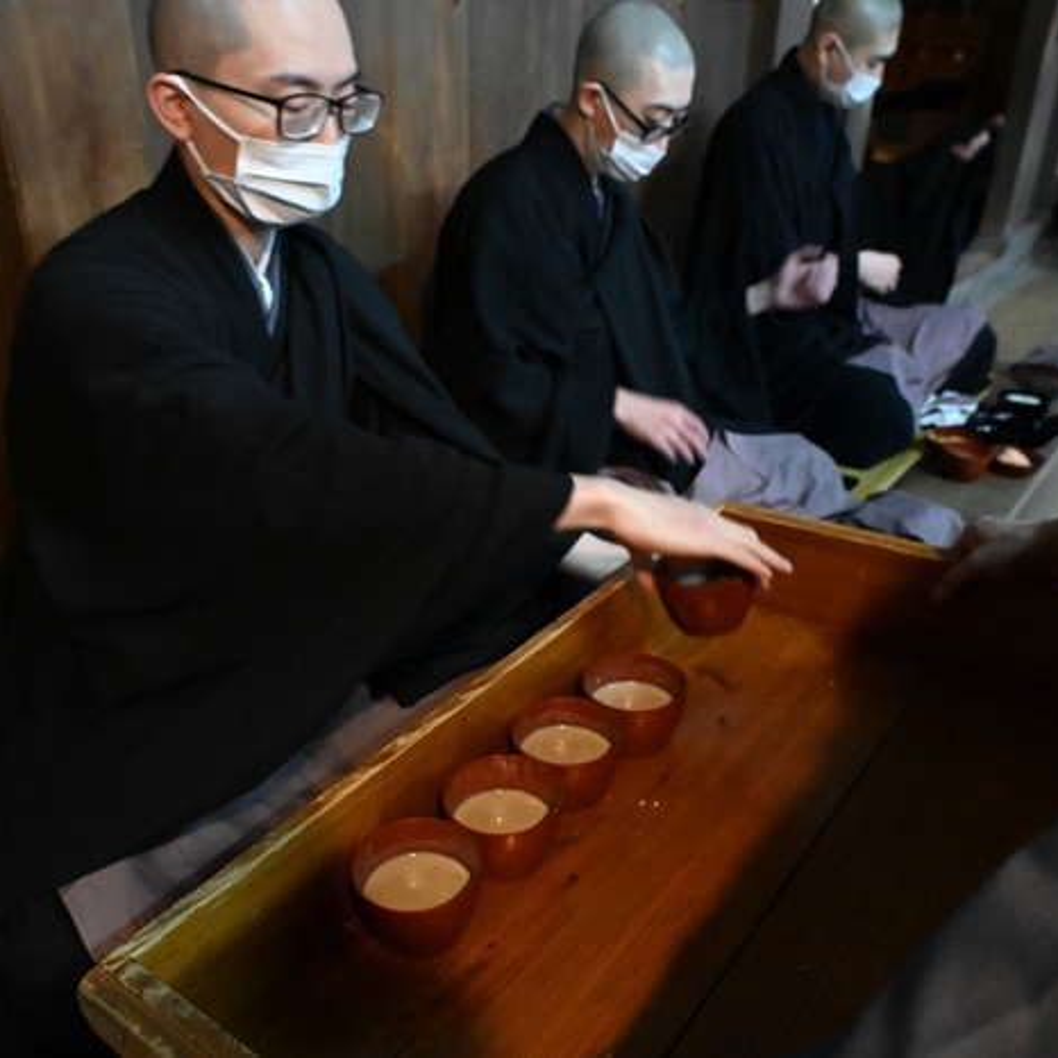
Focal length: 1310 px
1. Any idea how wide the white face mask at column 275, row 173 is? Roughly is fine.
147 millimeters.
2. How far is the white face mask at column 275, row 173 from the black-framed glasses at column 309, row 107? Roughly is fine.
71 millimeters.
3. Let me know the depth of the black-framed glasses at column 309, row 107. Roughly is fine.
1205 millimeters.
